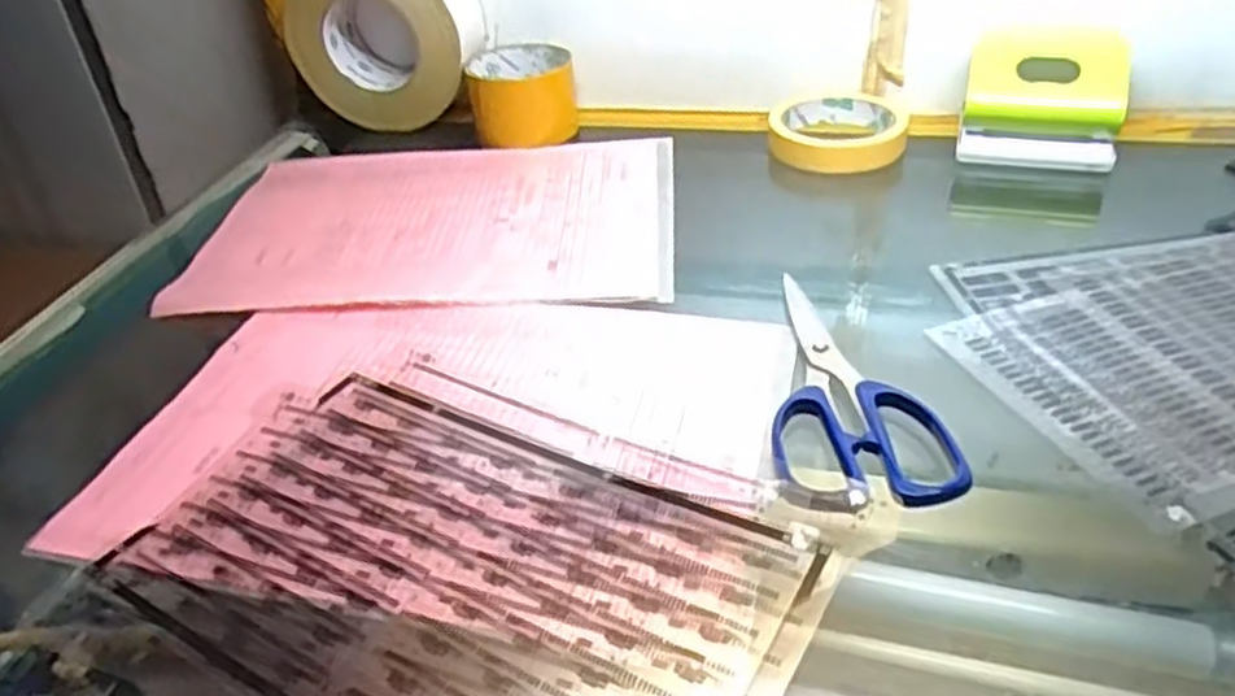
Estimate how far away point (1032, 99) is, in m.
0.586
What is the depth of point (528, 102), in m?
0.676
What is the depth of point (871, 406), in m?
0.423
